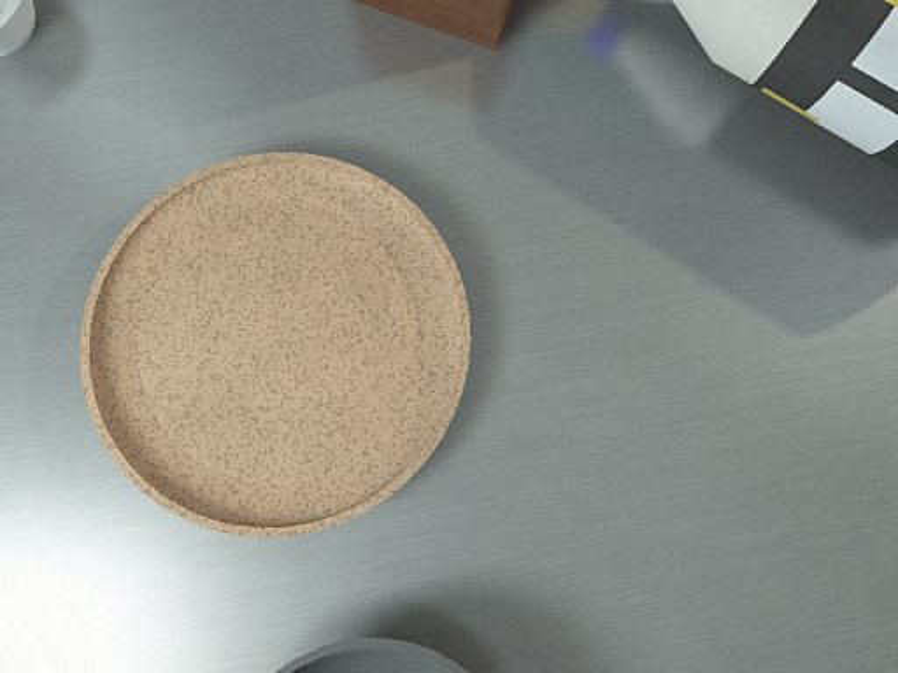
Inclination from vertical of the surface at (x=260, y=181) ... 69 deg
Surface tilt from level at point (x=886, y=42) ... 31 deg
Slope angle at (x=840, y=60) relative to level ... 53 deg
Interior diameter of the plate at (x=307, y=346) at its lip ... 5.5in
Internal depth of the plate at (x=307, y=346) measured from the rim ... 0.3in
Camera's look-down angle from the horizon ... 81 deg
